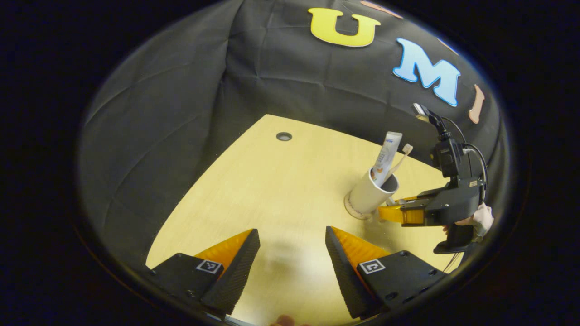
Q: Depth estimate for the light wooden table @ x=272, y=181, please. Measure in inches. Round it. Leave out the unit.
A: 15
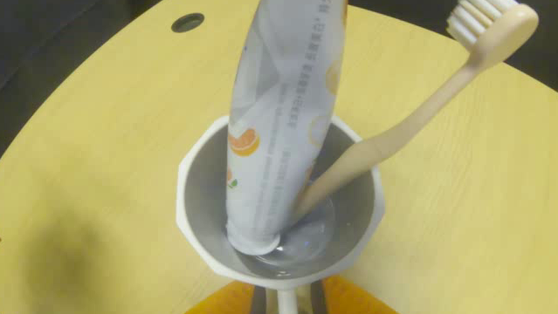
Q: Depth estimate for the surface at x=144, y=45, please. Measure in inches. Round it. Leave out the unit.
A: 15
